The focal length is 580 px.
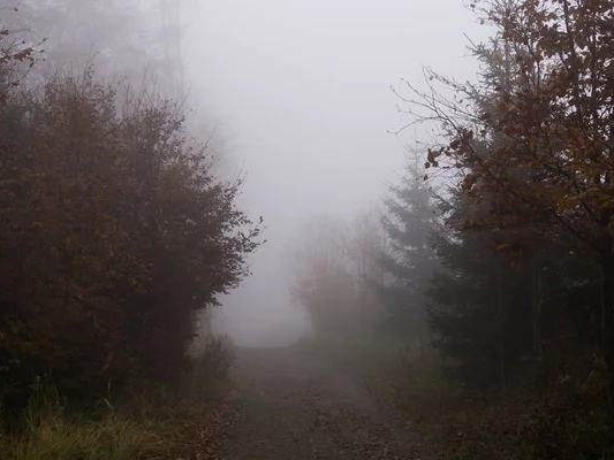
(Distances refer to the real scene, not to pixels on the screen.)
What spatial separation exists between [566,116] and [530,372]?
690cm

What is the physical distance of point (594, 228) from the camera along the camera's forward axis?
8.15 m

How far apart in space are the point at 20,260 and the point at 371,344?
20442 millimetres

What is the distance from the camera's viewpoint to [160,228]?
14588 millimetres

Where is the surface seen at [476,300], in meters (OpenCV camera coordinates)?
(4.33, 1.81, 14.88)

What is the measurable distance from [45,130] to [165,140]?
4838 millimetres

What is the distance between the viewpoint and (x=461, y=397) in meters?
13.8

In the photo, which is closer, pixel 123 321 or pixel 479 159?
pixel 479 159

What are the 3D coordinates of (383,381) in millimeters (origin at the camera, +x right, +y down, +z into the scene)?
(2447, 4880, 18701)

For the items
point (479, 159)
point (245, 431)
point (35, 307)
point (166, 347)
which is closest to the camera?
point (479, 159)

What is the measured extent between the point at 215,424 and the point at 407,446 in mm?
4095

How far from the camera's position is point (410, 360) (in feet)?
66.2

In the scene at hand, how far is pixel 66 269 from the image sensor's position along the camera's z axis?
10.5 m

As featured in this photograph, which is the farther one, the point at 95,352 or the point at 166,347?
the point at 166,347

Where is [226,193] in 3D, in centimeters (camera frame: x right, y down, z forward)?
(-235, -105, 1679)

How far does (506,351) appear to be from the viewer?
1398 centimetres

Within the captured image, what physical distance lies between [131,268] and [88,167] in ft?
7.38

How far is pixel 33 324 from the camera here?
31.2 ft

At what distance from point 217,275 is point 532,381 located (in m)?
8.30

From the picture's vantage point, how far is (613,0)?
7387 mm

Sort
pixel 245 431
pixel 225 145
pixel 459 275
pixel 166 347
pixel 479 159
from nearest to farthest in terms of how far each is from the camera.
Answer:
pixel 479 159, pixel 245 431, pixel 166 347, pixel 459 275, pixel 225 145

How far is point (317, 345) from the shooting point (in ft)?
117

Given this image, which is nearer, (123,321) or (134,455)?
(134,455)
